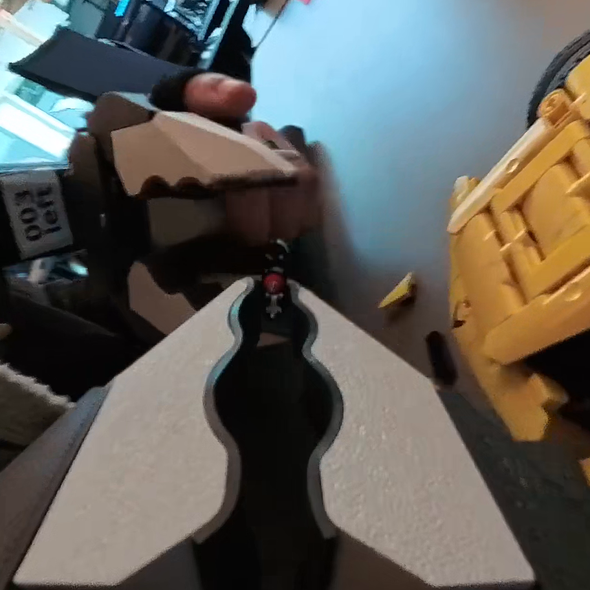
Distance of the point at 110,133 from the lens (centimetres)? 21.5
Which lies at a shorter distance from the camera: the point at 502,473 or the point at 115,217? point at 502,473
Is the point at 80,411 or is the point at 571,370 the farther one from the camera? point at 571,370
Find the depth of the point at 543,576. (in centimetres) 6.2
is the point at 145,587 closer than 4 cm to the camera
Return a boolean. False
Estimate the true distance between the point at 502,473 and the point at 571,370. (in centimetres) 5.8
